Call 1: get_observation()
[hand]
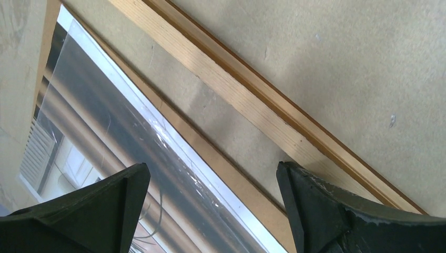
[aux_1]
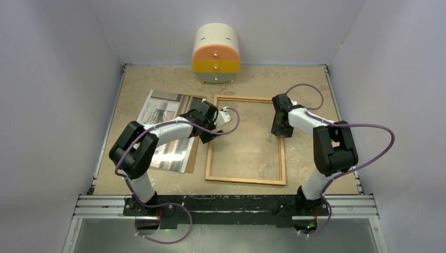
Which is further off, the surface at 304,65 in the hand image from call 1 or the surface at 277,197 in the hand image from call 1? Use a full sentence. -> Given the surface at 304,65 in the hand image from call 1 and the surface at 277,197 in the hand image from call 1, the farther one from the lens is the surface at 277,197 in the hand image from call 1.
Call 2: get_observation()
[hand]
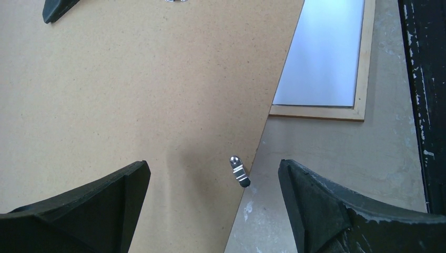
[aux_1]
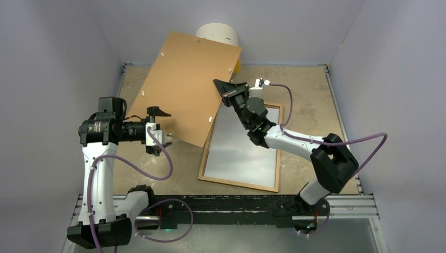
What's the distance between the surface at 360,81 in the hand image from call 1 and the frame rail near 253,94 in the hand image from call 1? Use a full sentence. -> From the surface at 360,81 in the hand image from call 1 to the frame rail near 253,94 in the hand image from call 1 it is 5.8cm.
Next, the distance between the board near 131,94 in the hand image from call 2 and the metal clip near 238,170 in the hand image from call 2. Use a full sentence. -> In the real scene, the board near 131,94 in the hand image from call 2 and the metal clip near 238,170 in the hand image from call 2 are separated by 10.5cm, point to point.
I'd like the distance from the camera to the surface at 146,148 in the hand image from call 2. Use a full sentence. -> Looking through the camera, the surface at 146,148 in the hand image from call 2 is about 16.8cm away.
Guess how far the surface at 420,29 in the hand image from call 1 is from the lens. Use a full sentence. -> The surface at 420,29 in the hand image from call 1 lies at roughly 10.1cm from the camera.
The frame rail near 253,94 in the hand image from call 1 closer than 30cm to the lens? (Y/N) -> Y
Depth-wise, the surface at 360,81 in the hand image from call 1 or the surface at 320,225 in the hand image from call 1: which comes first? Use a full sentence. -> Of the surface at 360,81 in the hand image from call 1 and the surface at 320,225 in the hand image from call 1, nearest the camera position is the surface at 320,225 in the hand image from call 1.
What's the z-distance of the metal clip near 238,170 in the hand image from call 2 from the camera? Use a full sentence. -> The distance between the lens and the metal clip near 238,170 in the hand image from call 2 is 13.7cm.
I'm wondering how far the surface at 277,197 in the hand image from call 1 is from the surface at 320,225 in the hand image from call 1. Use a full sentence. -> The distance separating the surface at 320,225 in the hand image from call 1 and the surface at 277,197 in the hand image from call 1 is roughly 6.9cm.
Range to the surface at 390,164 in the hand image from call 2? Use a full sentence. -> The depth of the surface at 390,164 in the hand image from call 2 is 32.1cm.
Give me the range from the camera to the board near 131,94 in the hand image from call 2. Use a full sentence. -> The camera sees the board near 131,94 in the hand image from call 2 at a depth of 17.8cm.
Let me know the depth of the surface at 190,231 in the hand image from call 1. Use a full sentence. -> The surface at 190,231 in the hand image from call 1 lies at roughly 21.5cm from the camera.
